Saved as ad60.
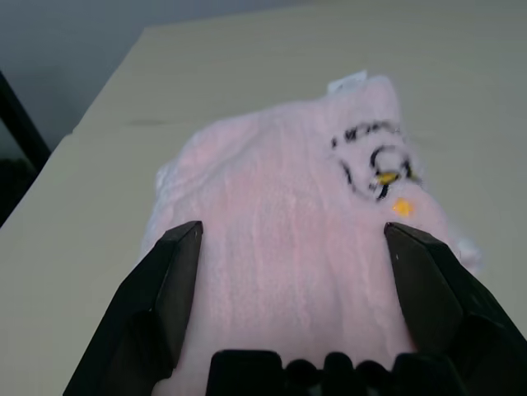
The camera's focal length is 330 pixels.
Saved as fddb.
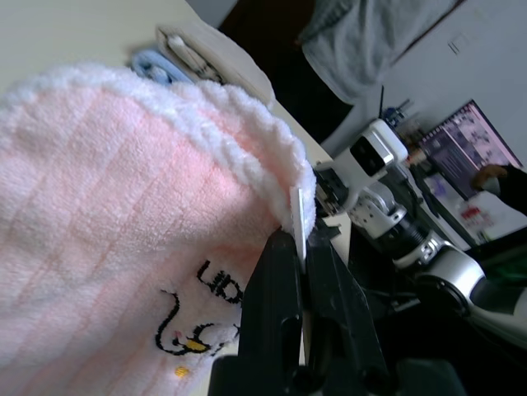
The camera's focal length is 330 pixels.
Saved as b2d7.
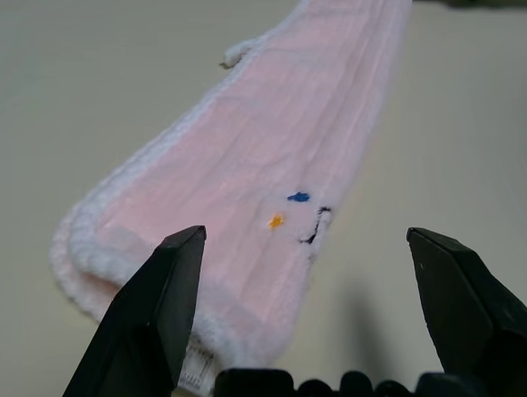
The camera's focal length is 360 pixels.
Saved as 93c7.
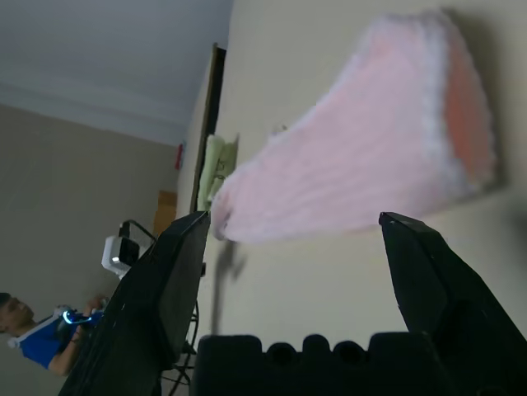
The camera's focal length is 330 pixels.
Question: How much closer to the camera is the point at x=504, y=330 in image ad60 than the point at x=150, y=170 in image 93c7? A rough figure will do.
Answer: 2.25 metres.

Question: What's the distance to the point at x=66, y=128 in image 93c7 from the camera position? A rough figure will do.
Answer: ~2.22 metres.

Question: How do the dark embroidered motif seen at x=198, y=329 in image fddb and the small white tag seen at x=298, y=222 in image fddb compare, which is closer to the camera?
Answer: The small white tag.

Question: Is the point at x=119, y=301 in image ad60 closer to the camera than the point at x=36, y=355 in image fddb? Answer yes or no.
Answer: Yes.

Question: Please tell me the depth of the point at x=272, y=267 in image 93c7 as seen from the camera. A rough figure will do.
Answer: ~0.35 metres.

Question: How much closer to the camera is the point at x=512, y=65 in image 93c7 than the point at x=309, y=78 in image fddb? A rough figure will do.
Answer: 1.01 metres.

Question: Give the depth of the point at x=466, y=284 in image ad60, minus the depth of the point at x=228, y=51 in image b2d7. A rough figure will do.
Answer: -0.22 metres.

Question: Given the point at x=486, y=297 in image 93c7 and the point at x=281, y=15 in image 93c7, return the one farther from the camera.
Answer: The point at x=281, y=15 in image 93c7.

